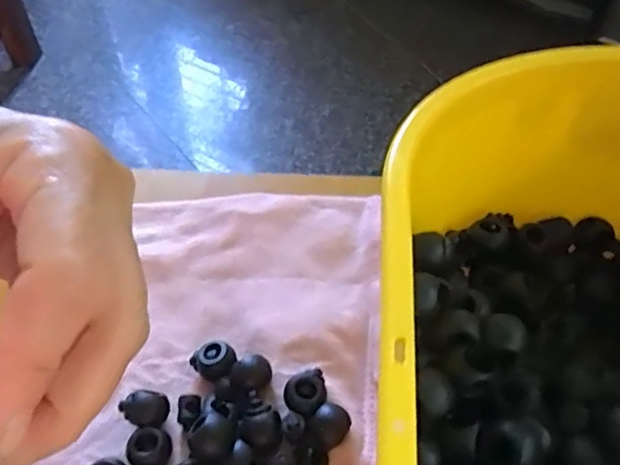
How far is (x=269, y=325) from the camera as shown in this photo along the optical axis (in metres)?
0.24

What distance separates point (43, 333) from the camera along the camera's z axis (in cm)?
13.7

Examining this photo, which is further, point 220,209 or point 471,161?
point 220,209

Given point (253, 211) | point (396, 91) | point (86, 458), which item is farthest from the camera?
point (396, 91)

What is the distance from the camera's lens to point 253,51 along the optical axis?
131.2 cm

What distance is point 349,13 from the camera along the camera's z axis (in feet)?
4.73

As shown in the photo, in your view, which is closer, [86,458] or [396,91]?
[86,458]

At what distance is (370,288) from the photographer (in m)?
0.25

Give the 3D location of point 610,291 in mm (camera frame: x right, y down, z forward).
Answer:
(120, 23, 236)

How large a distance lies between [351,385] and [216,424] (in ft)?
0.18

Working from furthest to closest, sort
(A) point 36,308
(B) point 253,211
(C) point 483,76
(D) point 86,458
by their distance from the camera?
1. (B) point 253,211
2. (D) point 86,458
3. (C) point 483,76
4. (A) point 36,308

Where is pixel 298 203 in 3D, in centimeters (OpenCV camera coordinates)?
(-0.6, -1.4, 27.9)

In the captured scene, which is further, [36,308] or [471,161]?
[471,161]

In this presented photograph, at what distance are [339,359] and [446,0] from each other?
1.22m

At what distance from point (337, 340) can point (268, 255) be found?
5.2 cm

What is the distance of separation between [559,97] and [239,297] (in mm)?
146

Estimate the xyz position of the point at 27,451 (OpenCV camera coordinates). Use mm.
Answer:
(-70, 54, 146)

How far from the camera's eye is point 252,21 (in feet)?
4.51

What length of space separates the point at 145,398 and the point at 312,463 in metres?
0.07

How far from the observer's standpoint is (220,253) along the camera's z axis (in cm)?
26.5

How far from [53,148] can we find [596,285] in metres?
0.20

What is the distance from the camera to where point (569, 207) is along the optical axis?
0.24 m

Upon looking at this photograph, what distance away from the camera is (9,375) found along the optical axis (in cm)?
13.5
